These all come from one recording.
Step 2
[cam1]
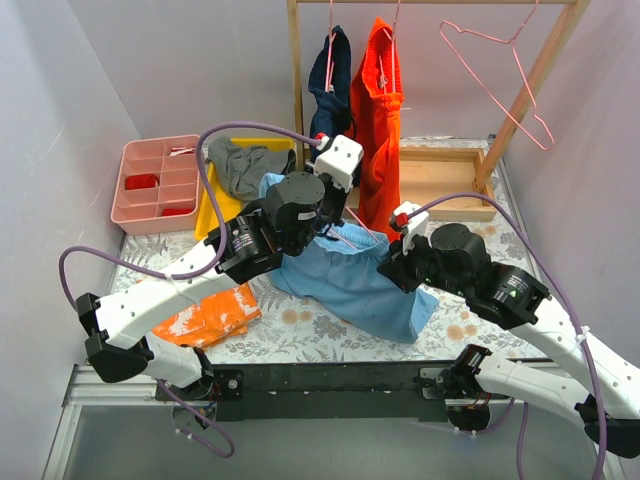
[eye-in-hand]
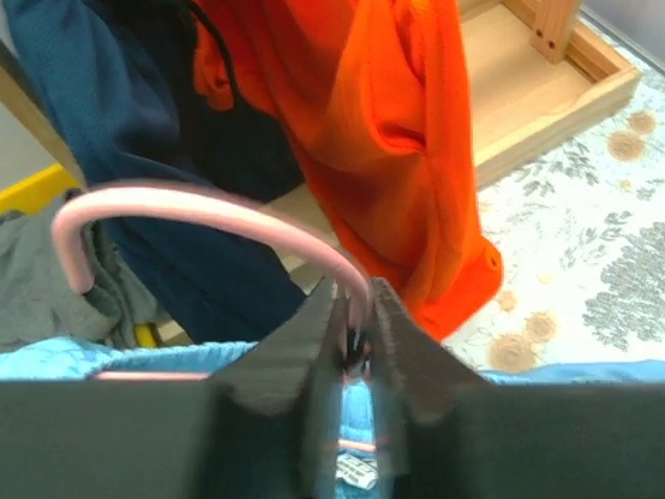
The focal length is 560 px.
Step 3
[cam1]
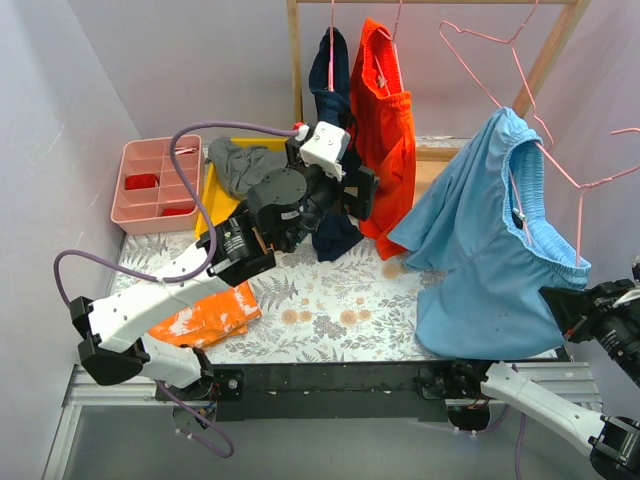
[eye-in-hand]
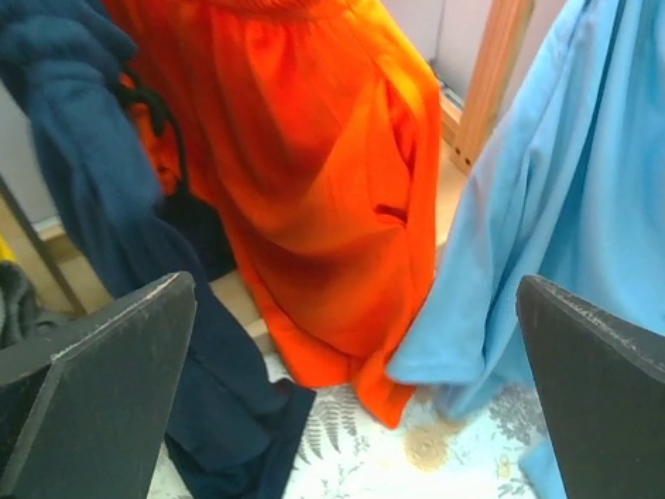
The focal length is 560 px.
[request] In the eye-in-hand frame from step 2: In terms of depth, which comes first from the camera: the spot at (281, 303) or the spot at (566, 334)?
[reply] spot at (281, 303)
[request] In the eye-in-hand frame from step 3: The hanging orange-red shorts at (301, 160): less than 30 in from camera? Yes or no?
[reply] Yes.
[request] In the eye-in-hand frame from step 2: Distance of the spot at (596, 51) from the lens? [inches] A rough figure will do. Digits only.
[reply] 24
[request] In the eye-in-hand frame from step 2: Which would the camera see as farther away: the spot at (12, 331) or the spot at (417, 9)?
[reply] spot at (12, 331)
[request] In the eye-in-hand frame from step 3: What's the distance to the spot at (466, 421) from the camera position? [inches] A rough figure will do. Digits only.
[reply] 22
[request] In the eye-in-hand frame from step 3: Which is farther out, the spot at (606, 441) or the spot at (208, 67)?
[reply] spot at (208, 67)
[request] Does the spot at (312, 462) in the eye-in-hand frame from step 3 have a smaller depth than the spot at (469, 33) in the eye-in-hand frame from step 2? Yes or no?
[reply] Yes.
